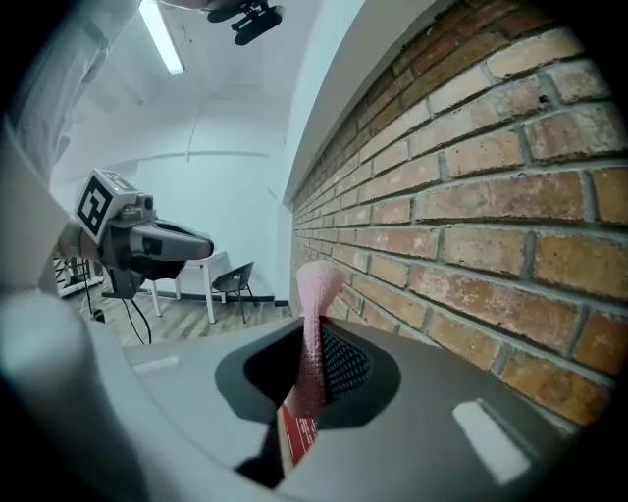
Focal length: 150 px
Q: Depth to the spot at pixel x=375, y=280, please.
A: The spot at pixel x=375, y=280 appears at a camera distance of 0.32 m.
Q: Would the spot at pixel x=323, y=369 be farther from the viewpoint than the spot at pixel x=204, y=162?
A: nope
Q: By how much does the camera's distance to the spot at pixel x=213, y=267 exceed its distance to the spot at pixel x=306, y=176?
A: The extra depth of the spot at pixel x=213, y=267 over the spot at pixel x=306, y=176 is 0.76 m.
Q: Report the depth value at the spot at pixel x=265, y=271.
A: The spot at pixel x=265, y=271 lies at roughly 2.00 m from the camera.
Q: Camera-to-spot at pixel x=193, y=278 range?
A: The spot at pixel x=193, y=278 has a depth from the camera of 1.75 m.
